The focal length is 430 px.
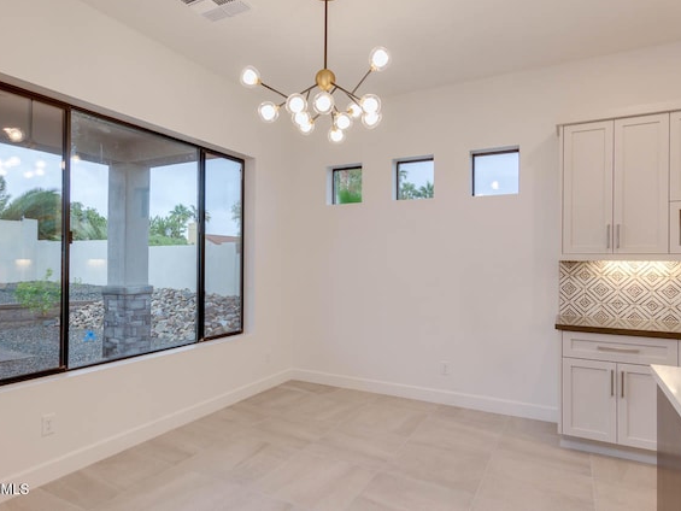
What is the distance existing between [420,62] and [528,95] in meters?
1.05

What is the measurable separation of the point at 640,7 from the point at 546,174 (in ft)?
4.32

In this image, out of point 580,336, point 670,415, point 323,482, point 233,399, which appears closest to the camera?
point 670,415

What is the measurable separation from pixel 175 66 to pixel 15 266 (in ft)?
6.61

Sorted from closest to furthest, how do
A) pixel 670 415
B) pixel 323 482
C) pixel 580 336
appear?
pixel 670 415, pixel 323 482, pixel 580 336

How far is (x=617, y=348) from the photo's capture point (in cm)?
312

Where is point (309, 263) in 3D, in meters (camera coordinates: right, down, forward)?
(-0.37, 0.09, 4.98)

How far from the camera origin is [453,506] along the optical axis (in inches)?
97.4

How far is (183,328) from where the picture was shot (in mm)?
3863

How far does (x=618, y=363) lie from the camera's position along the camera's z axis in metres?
3.09

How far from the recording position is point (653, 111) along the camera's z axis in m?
3.11

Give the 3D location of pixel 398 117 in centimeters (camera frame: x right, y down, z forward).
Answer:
(60, -144, 447)

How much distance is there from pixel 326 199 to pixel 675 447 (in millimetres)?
3817

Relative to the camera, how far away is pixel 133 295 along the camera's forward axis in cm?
342

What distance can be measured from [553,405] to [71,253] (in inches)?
160

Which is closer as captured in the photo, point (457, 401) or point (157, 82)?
point (157, 82)

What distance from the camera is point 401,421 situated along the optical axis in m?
3.74

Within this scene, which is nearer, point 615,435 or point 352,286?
point 615,435

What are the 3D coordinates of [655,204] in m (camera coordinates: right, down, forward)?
(2.27, -0.37, 3.14)

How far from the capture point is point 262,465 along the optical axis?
9.56ft

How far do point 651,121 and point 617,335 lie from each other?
5.14ft

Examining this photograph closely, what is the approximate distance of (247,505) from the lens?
8.02ft

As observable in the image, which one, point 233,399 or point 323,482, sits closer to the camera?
point 323,482
